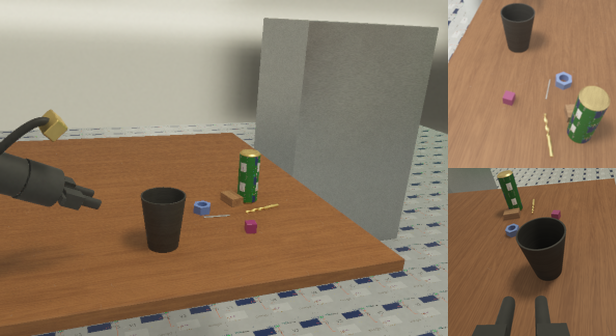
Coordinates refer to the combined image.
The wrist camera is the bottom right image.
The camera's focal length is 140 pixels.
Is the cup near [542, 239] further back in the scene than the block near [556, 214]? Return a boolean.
false
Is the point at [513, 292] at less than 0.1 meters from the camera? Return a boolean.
false
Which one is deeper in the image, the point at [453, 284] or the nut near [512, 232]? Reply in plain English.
Between the nut near [512, 232] and the point at [453, 284], the one lying at greater depth is the nut near [512, 232].
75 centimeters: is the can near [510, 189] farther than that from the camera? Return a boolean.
false
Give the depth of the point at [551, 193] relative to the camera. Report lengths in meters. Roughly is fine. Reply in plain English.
The distance between the lens and the point at [551, 193] is 0.59 meters.
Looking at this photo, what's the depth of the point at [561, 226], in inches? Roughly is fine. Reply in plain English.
Along the camera's viewing axis, the point at [561, 226] is 10 inches out.
